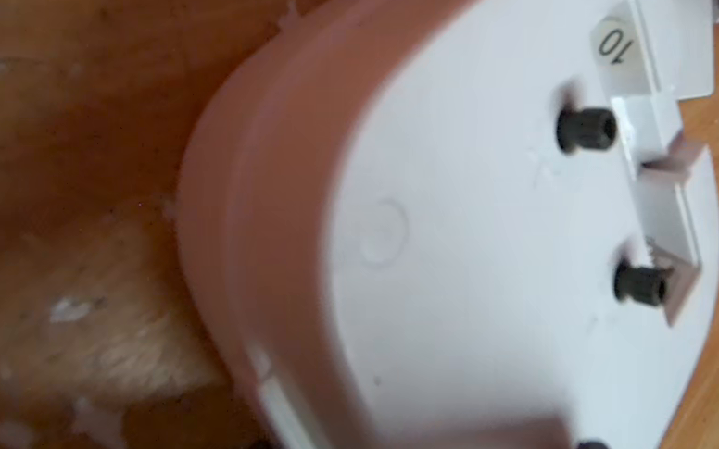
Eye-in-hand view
<question>Depth reading at the surface at (571, 216)? I need it in centimetres. Answer in JSON.</question>
<answer>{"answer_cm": 9.1}</answer>
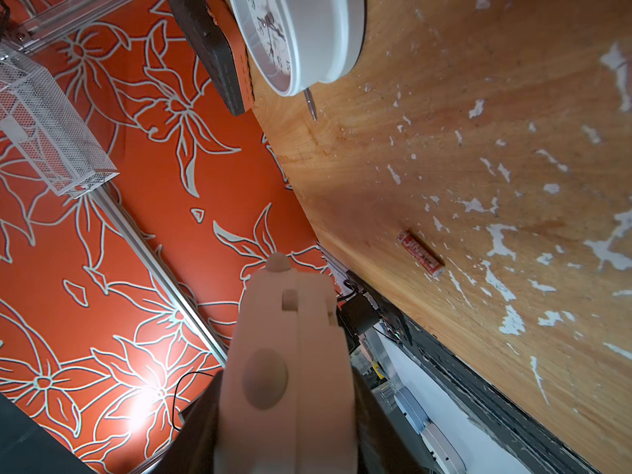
<question>Depth reading at the surface at (195, 21)? I need it in centimetres. Answer in JSON.</question>
<answer>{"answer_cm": 38.1}</answer>
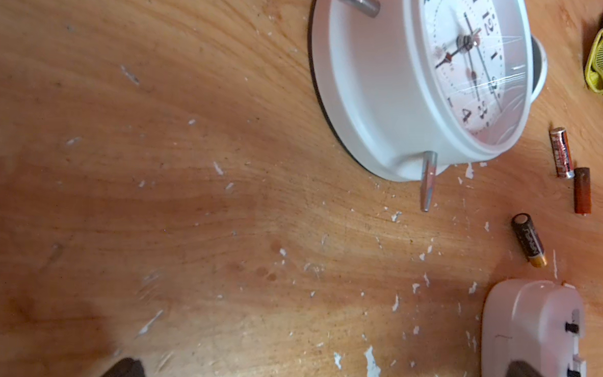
<question>Depth reading at the surface at (402, 171)? I need it in centimetres. Answer in JSON.</question>
<answer>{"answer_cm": 16.6}</answer>
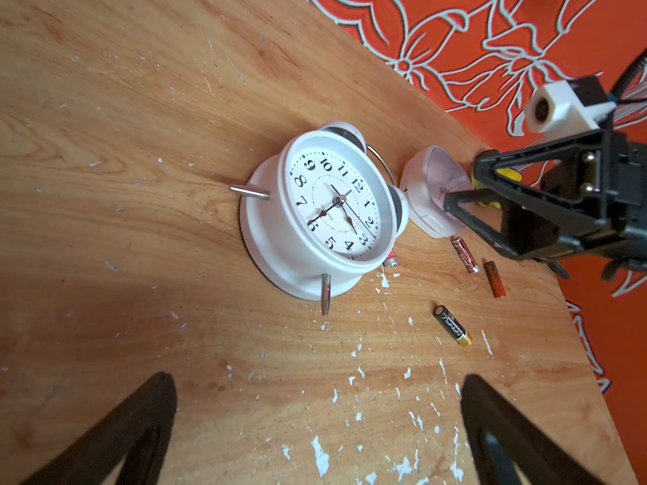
<question>Depth reading at the surface at (340, 446)? I need it in centimetres. Answer in JSON.</question>
<answer>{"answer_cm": 18.3}</answer>
